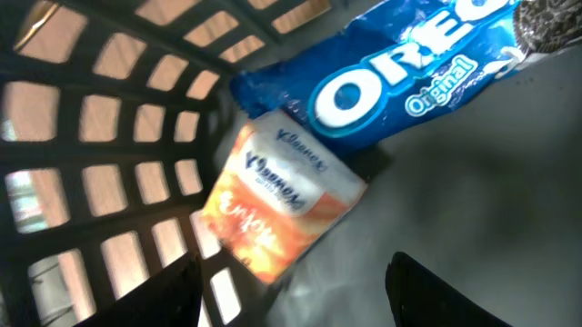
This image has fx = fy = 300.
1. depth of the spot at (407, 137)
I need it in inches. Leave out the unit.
5.6
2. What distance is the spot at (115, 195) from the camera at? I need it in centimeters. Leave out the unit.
12.6
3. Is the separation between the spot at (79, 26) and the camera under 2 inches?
No
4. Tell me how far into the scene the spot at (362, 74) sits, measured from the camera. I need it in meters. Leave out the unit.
0.126
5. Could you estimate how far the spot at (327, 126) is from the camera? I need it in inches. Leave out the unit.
5.1
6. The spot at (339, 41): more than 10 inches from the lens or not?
No
